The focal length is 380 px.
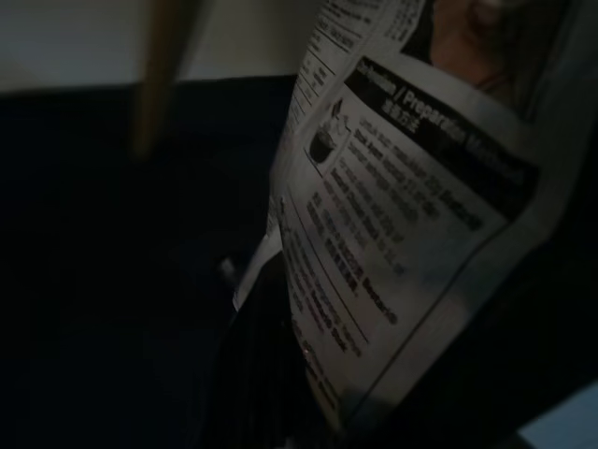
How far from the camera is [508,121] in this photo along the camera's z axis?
0.067 meters

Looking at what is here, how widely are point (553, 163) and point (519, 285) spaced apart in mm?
20

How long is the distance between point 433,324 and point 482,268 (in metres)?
0.014

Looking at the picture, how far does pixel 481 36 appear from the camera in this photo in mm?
75

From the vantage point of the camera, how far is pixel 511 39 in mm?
70

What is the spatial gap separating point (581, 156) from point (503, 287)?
22 millimetres

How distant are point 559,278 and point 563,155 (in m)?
0.019

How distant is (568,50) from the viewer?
0.198 ft

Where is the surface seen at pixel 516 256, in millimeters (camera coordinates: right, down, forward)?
(34, 5, 60)

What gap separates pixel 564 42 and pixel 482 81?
1.4 cm

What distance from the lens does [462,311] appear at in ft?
0.216

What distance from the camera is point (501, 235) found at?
0.063 meters

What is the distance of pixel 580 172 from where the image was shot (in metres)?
0.055

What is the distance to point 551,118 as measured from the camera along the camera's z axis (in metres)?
0.061

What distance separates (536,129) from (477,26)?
0.028 meters

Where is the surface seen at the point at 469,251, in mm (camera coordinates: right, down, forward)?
(29, 5, 67)

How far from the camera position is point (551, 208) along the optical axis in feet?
0.189

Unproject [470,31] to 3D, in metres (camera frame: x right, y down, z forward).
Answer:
(0.034, -0.040, 0.078)
